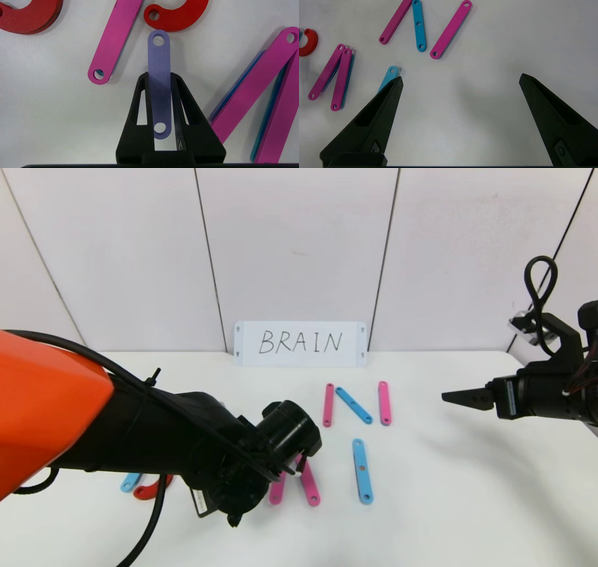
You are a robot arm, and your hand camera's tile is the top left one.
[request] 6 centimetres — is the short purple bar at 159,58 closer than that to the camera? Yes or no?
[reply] No.
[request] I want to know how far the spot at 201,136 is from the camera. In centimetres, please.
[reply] About 7.2 centimetres.
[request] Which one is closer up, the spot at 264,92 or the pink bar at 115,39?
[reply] The pink bar at 115,39.
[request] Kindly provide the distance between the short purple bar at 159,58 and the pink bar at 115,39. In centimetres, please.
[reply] About 4.2 centimetres.
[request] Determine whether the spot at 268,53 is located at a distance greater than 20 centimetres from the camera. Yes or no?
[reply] No.
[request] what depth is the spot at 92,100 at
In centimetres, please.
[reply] About 14.7 centimetres.
